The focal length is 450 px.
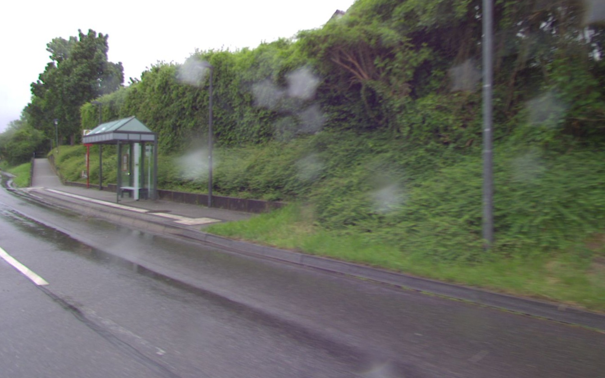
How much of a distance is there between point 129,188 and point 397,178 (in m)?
12.7

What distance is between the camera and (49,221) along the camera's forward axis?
40.5 ft

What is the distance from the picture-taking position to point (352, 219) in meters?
8.51

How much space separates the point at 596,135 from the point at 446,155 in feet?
8.74

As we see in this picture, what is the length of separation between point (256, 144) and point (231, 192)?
94.3 inches

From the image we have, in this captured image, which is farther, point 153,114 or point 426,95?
point 153,114

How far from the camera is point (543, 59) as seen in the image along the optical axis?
9.03m

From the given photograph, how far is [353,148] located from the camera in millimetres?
11193

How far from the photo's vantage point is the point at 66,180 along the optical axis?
1222 inches

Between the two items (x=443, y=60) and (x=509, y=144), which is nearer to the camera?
(x=509, y=144)

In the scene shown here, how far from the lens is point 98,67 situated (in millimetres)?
40697

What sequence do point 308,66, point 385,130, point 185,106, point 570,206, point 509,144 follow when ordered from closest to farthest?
point 570,206
point 509,144
point 385,130
point 308,66
point 185,106

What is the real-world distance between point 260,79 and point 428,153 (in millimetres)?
7998

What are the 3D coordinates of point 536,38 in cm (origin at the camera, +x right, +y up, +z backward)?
(439, 274, -822)

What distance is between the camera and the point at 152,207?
14.7 meters

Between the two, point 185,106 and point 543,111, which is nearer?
point 543,111

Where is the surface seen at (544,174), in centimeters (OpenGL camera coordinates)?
(371, 22, -685)

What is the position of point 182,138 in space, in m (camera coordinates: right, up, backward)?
(-5.43, 2.21, -20.40)

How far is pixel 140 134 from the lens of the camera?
1697cm

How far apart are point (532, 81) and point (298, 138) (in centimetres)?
664

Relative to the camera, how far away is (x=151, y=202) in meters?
16.5

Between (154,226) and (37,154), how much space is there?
245ft

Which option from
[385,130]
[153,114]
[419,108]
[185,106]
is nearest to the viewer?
[419,108]
